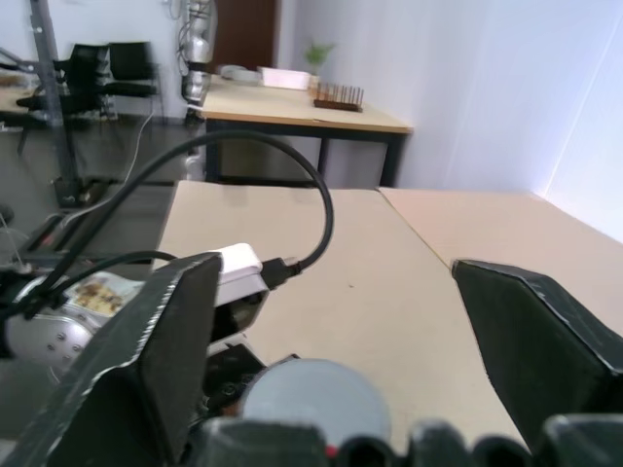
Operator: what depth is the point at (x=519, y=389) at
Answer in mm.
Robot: 76 mm
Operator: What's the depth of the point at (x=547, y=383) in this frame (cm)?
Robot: 6.8 cm
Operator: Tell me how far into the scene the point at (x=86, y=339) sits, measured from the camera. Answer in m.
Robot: 0.232 m
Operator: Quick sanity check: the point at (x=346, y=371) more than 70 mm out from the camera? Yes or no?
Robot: yes
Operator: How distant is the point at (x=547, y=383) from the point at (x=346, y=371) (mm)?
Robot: 85 mm
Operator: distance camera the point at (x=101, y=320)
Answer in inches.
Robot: 9.2 in
